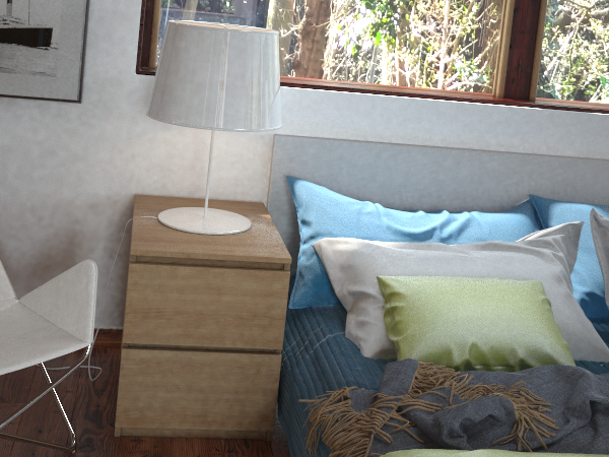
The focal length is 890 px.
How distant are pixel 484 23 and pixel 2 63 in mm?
1667

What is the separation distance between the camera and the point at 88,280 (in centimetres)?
229

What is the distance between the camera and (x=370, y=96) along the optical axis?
299cm

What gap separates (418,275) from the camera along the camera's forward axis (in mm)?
2528

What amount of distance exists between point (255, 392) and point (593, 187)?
145 centimetres

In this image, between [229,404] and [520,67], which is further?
[520,67]

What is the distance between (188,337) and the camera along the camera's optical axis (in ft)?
7.96

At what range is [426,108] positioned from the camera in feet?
9.94

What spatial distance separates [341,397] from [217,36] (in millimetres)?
985

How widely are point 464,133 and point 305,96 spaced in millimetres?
577

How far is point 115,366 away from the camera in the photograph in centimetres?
289

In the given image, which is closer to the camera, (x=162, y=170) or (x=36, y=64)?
(x=36, y=64)

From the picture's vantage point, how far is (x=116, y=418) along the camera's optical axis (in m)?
2.45

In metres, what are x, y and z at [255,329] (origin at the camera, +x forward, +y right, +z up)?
(2.45, -0.13, -0.26)

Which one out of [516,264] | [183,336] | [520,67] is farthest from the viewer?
[520,67]

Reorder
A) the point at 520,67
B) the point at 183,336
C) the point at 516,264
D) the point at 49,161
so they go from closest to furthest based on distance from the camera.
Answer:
1. the point at 183,336
2. the point at 516,264
3. the point at 49,161
4. the point at 520,67

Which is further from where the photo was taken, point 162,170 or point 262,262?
point 162,170

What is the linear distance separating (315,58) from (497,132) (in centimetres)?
69

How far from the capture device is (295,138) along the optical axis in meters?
2.94

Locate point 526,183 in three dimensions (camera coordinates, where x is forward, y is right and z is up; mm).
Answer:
(3124, 768, 160)

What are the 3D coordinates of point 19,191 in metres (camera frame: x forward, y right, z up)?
(2.87, -0.92, 0.12)

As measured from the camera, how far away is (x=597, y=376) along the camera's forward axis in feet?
7.03

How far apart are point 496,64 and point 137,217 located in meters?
1.42
